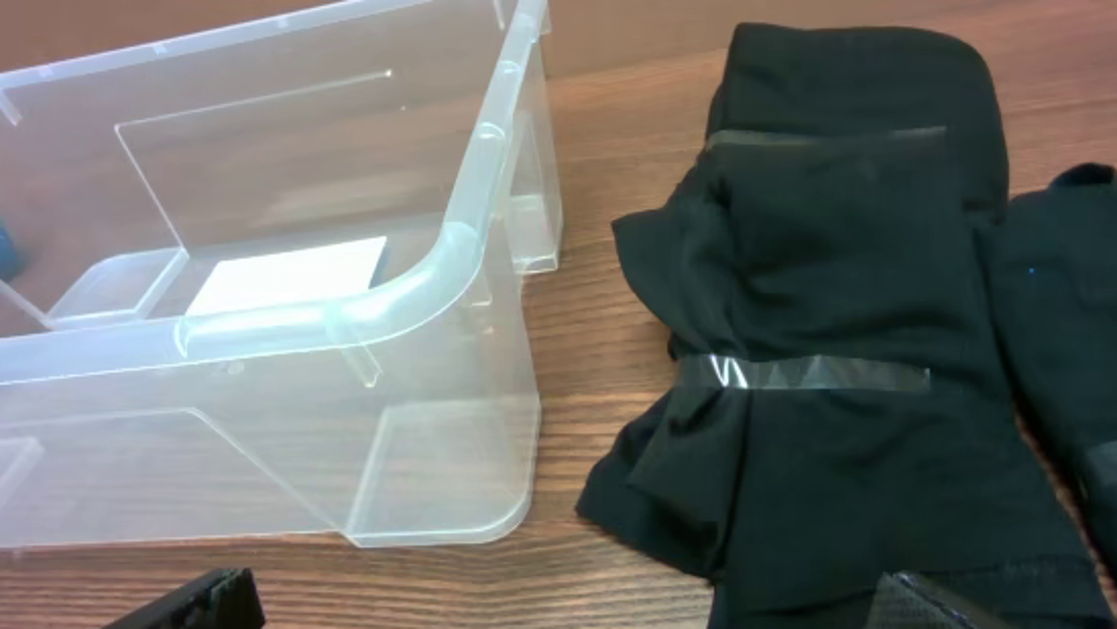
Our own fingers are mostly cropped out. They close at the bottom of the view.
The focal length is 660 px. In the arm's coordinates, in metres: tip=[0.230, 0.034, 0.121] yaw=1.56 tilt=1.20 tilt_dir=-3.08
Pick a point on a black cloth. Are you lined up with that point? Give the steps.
Black cloth: at (1105, 251)
Going straight down, the gripper lands: below the image
Error right in the image ≈ 0.186 m
Error up in the image ≈ 0.160 m
Image right, in the arm's axes = (cos(yaw), sin(yaw)) = (cos(1.56), sin(1.56)) = (0.011, 1.000)
Image up, in the arm's axes = (-sin(yaw), cos(yaw)) = (-1.000, 0.011)
Move = error right × image right + error up × image up = 0.186 × (0.011, 1.000) + 0.160 × (-1.000, 0.011) = (-0.158, 0.188) m
New position = tip + move = (0.230, 0.034) + (-0.158, 0.188) = (0.072, 0.222) m
Distance to move = √((-0.158)² + 0.188²) = 0.246 m
Lined up (within 0.02 m)? 0.246 ≥ 0.02, so no
